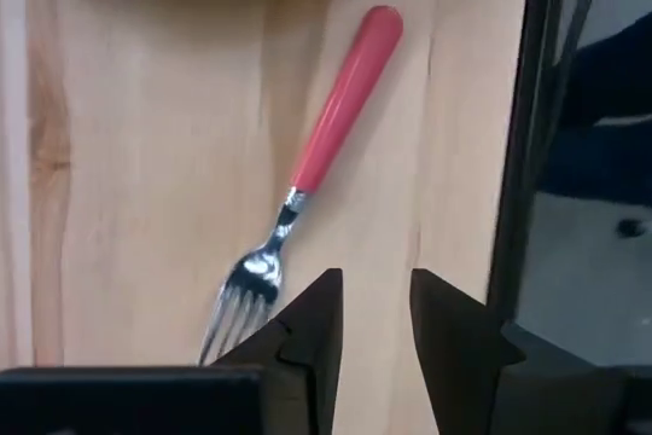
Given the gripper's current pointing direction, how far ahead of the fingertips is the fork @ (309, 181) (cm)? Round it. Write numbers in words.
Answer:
eight centimetres
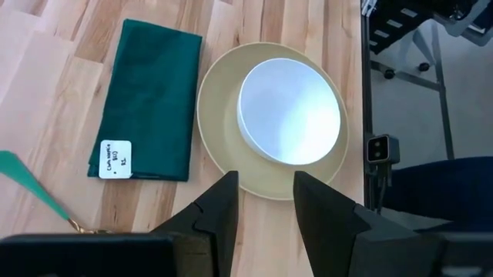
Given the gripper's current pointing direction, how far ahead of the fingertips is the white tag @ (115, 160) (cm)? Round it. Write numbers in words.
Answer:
nineteen centimetres
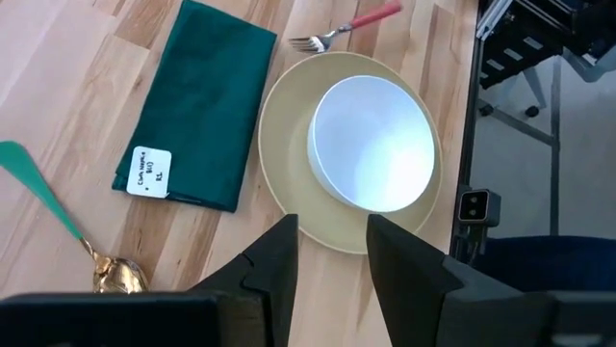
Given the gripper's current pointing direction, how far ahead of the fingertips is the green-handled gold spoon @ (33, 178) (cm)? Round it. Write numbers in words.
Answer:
seventeen centimetres
